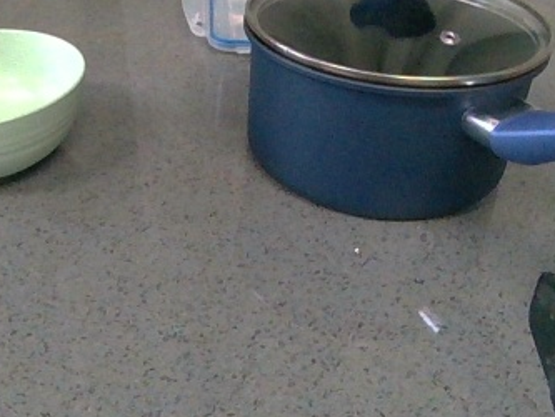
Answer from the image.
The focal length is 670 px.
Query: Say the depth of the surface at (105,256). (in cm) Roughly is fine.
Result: ~34 centimeters.
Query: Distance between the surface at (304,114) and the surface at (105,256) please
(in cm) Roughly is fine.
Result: ~13 centimeters.
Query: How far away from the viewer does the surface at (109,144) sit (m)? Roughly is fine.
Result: ~0.42 meters.
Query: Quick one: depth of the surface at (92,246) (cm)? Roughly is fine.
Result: ~34 centimeters.
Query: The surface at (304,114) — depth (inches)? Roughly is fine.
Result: ~14 inches.
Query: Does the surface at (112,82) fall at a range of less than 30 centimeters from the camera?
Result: Nope.
